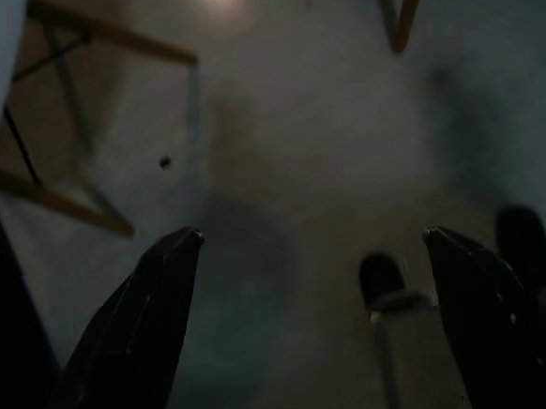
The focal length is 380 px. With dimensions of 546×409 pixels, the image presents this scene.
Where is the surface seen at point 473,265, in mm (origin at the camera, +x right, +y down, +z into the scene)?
(44, 14, 82)

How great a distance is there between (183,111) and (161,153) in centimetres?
8.8

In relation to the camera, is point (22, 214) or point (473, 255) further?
point (22, 214)

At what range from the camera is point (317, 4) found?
66.6 centimetres

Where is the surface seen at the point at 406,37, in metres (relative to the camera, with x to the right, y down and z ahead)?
(0.219, -0.273, 0.609)

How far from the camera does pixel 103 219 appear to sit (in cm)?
64.3

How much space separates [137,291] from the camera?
0.249ft

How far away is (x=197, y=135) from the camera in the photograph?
700mm

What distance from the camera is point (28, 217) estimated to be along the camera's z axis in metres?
0.769

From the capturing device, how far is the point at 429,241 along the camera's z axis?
0.358ft

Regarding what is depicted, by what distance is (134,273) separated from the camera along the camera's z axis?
3.28 inches

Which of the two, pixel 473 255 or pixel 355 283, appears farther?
pixel 355 283

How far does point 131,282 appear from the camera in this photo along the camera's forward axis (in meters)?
0.080

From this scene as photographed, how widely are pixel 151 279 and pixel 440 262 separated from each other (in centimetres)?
7.5

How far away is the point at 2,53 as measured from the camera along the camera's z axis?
0.306 m

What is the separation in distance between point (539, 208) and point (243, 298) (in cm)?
52.3

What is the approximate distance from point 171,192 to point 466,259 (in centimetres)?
66.2

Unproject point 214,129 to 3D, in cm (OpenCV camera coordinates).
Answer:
(-10.6, -13.6, 69.5)

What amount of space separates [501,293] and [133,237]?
0.713 m

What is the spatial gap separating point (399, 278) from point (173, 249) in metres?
0.612

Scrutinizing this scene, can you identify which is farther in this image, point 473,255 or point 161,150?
point 161,150
